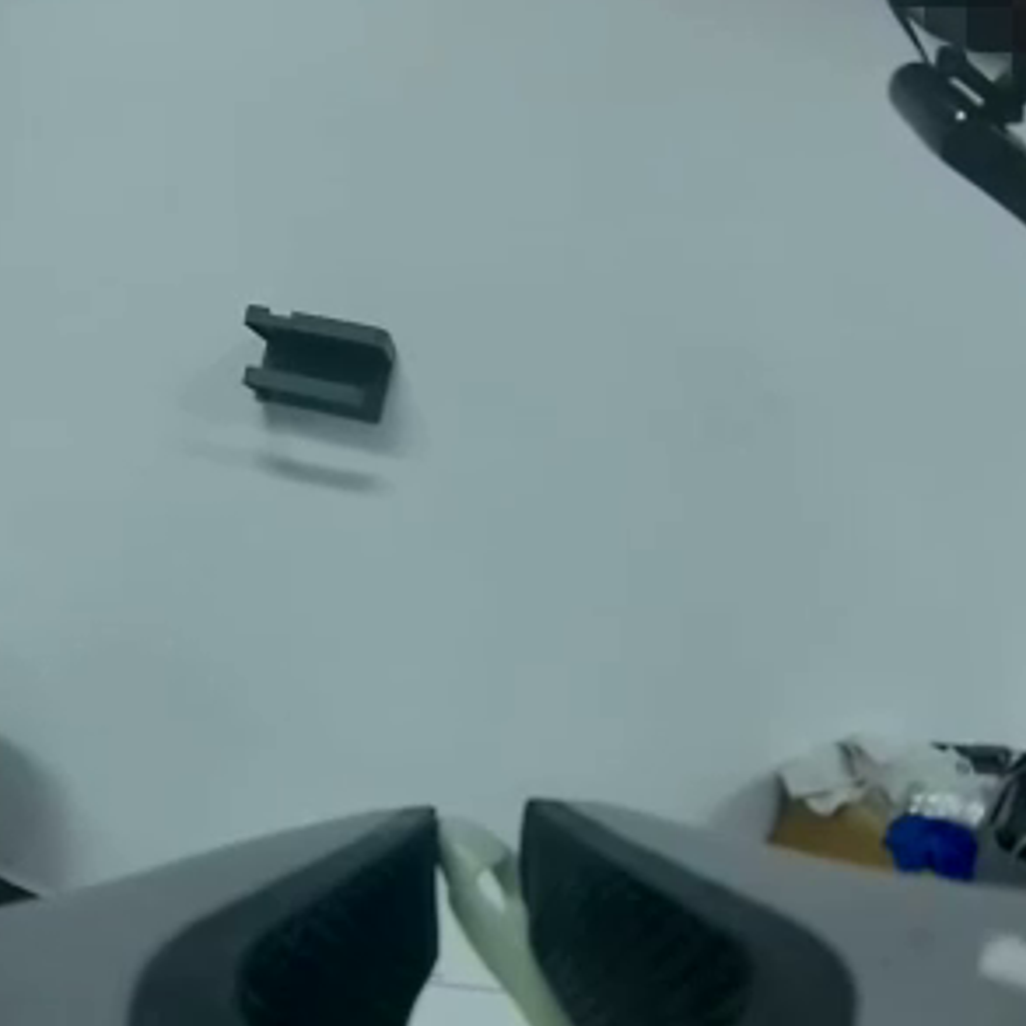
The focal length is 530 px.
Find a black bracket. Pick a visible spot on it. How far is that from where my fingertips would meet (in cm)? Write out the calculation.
Where the fingertips would meet: at (507, 789), depth ≈ 11.0 cm
Black bracket: at (320, 362), depth ≈ 63.2 cm
Ahead = object depth − fingertip depth = 63.2 − 11.0 = 52.2 cm
Right of the fingertips ≈ -19.8 cm
Down from the fingertips ≈ -28.8 cm
Distance = √(ahead² + right² + down²) = √(52.2² + (-19.8)² + (-28.8)²) = 62.8 cm
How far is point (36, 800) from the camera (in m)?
0.70
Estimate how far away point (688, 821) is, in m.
0.73
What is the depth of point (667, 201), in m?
0.63
